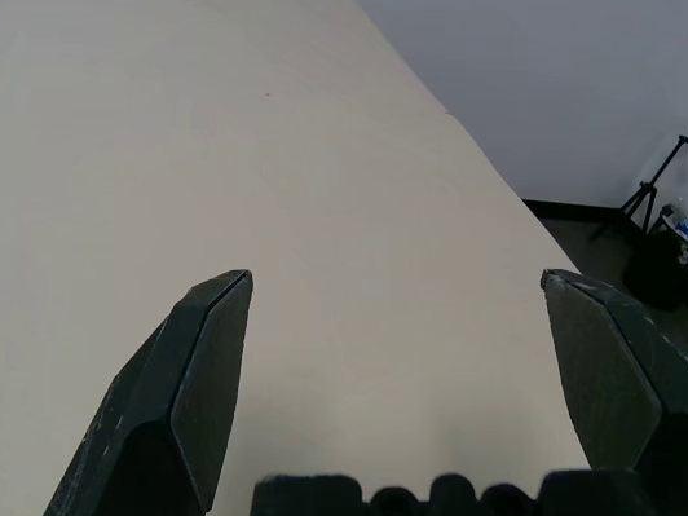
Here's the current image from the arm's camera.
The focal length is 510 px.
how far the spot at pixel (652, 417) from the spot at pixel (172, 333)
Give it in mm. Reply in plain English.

Estimated: 80 millimetres.

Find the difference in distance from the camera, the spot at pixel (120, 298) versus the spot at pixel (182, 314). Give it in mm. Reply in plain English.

Roughly 88 millimetres.

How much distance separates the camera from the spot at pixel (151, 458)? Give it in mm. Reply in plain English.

It's about 77 millimetres away.

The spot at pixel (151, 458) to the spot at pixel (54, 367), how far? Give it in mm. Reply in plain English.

Estimated: 101 millimetres.

